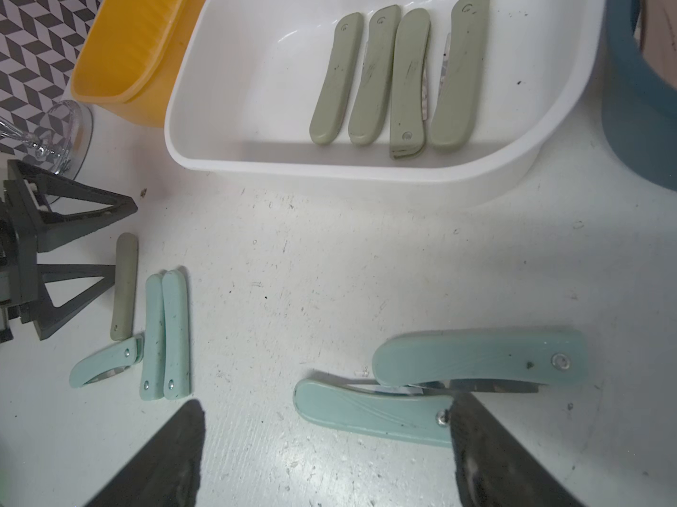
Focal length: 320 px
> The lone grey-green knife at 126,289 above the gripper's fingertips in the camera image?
Yes
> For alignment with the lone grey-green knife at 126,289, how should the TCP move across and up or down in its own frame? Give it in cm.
17 centimetres to the left; 9 centimetres down
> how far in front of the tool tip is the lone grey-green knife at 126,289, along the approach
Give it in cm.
Approximately 18 centimetres
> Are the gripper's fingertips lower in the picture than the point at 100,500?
No
